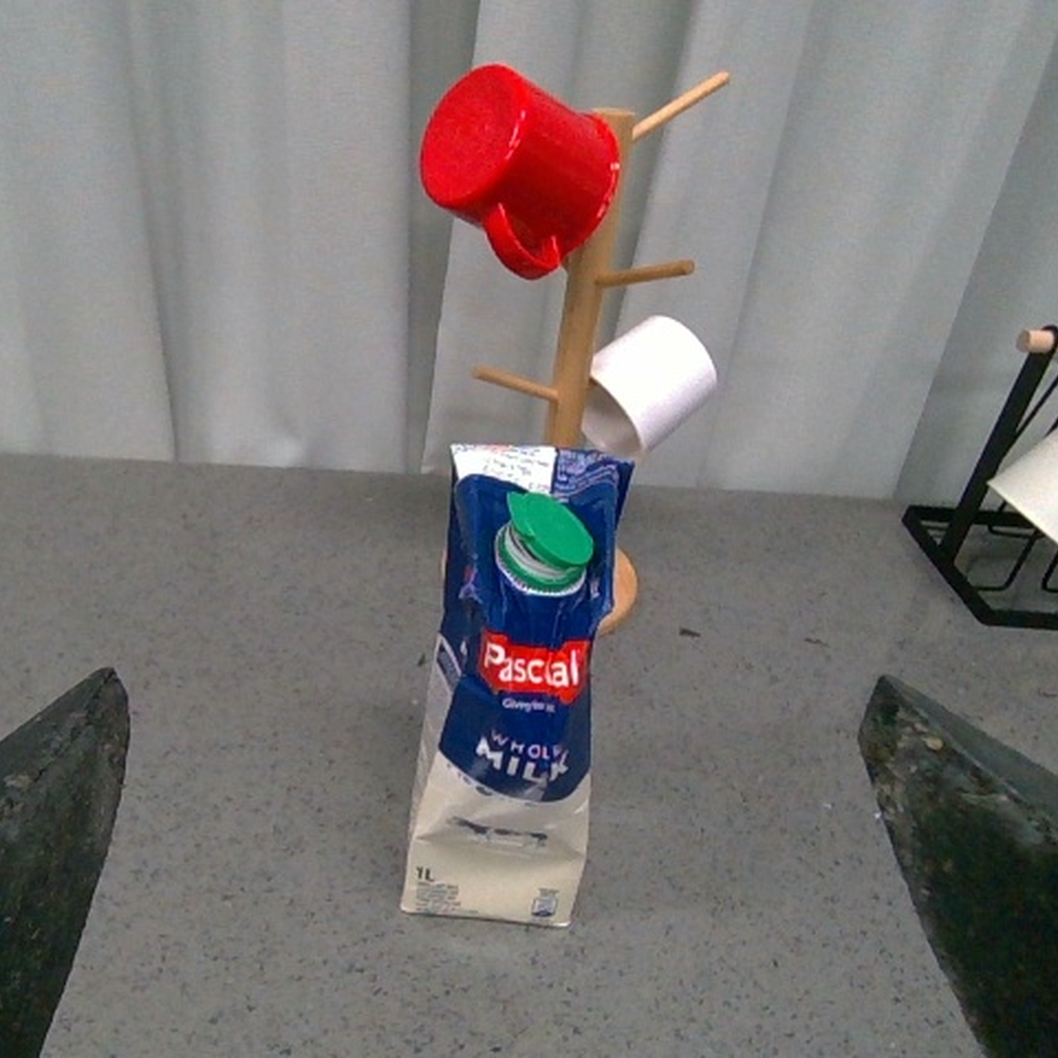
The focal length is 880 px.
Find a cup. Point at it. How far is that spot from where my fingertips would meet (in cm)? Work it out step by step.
Where the fingertips would meet: at (496, 703), depth ≈ 10.2 cm
Cup: at (519, 164), depth ≈ 38.4 cm
Forward = object depth - fingertip depth = 38.4 - 10.2 = 28.2 cm
Right of the fingertips ≈ 3.9 cm
Down from the fingertips ≈ -18.4 cm
Straight-line distance = √(forward² + right² + down²) = √(28.2² + 3.9² + (-18.4)²) = 33.9 cm
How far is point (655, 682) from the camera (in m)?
0.522
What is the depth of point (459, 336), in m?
0.633
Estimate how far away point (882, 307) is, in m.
0.629
